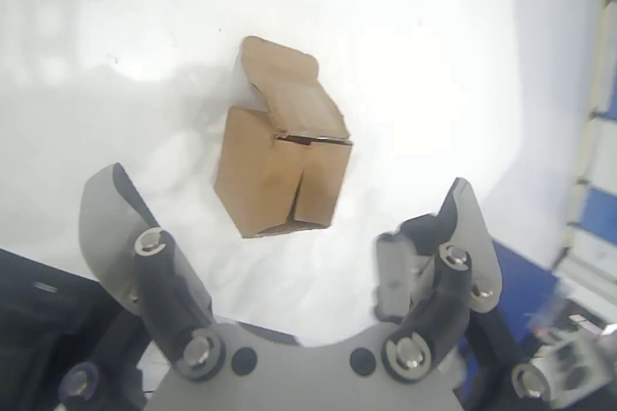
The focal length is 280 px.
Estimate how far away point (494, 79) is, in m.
0.46
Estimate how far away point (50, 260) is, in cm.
21.2
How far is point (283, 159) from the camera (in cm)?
20.3
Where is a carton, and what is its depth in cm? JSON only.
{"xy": [280, 174], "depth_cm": 20.7}
